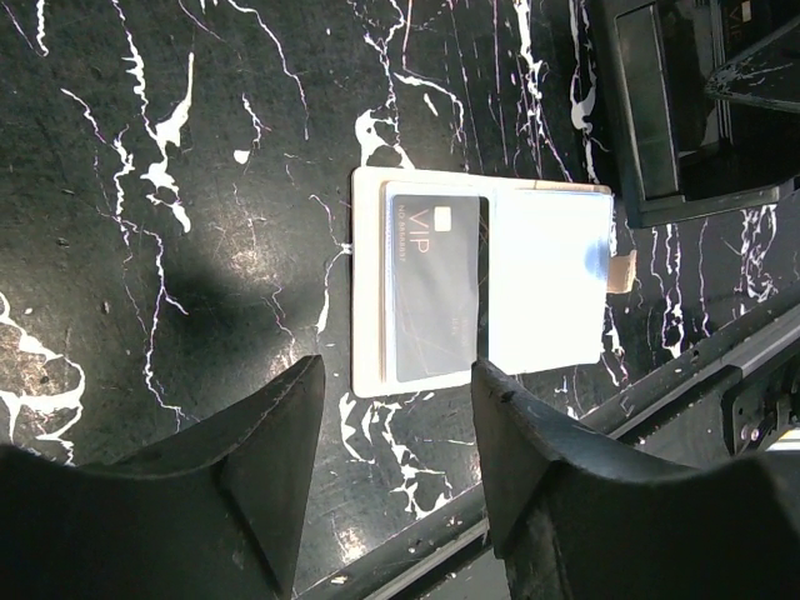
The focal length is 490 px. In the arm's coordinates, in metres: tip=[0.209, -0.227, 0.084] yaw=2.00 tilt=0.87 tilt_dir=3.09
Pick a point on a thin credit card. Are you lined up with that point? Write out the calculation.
Thin credit card: pixel (434, 236)
Spot straight below the gripper: (315, 330)
Gap right in the picture ≈ 0.054 m
Gap up in the picture ≈ 0.041 m
Picture right, in the arm's axes = (cos(yaw), sin(yaw)) = (cos(2.00), sin(2.00)) = (-0.416, 0.909)
Picture up, in the arm's axes = (-sin(yaw), cos(yaw)) = (-0.909, -0.416)
Move = gap right · picture right + gap up · picture up = 0.054 · (-0.416, 0.909) + 0.041 · (-0.909, -0.416) = (-0.060, 0.032) m
Target = tip + move = (0.209, -0.227) + (-0.060, 0.032) = (0.149, -0.195) m
Length of the move = √((-0.060)² + 0.032²) = 0.068 m
Lined up (within 0.02 m)? 0.068 ≥ 0.02, so no
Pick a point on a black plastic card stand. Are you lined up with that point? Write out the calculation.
Black plastic card stand: pixel (698, 155)
Spot straight below the gripper: (315, 330)
Gap right in the picture ≈ 0.243 m
Gap up in the picture ≈ 0.096 m
Picture right, in the arm's axes = (cos(yaw), sin(yaw)) = (cos(2.00), sin(2.00)) = (-0.416, 0.909)
Picture up, in the arm's axes = (-sin(yaw), cos(yaw)) = (-0.909, -0.416)
Move = gap right · picture right + gap up · picture up = 0.243 · (-0.416, 0.909) + 0.096 · (-0.909, -0.416) = (-0.188, 0.181) m
Target = tip + move = (0.209, -0.227) + (-0.188, 0.181) = (0.021, -0.046) m
Length of the move = √((-0.188)² + 0.181²) = 0.261 m
Lined up (within 0.02 m)? 0.261 ≥ 0.02, so no
